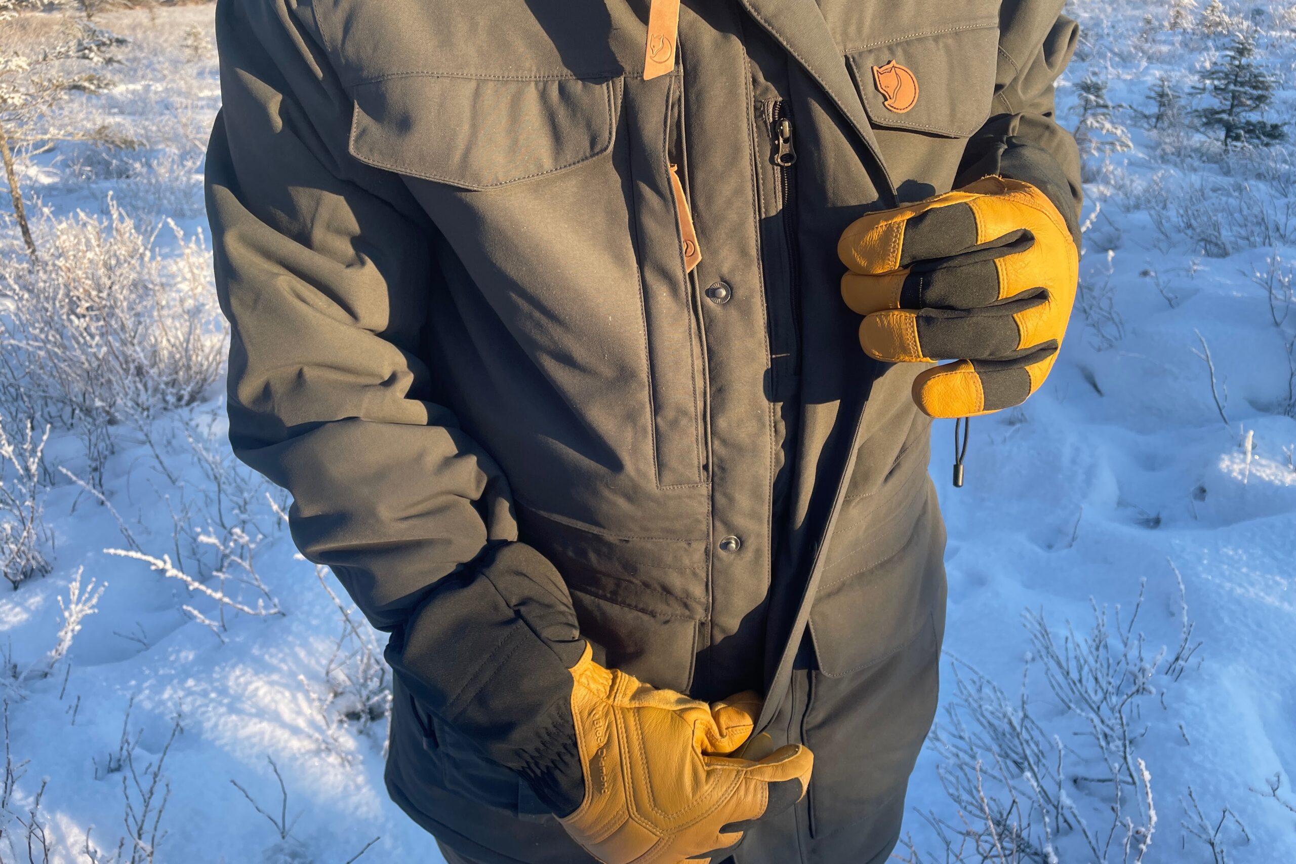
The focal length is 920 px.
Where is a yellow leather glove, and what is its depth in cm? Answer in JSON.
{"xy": [669, 771], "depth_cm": 55.4}
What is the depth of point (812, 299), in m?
0.523
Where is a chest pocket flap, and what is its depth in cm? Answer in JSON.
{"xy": [482, 127], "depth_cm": 49.6}
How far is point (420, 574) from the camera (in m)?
0.547
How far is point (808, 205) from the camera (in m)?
0.505
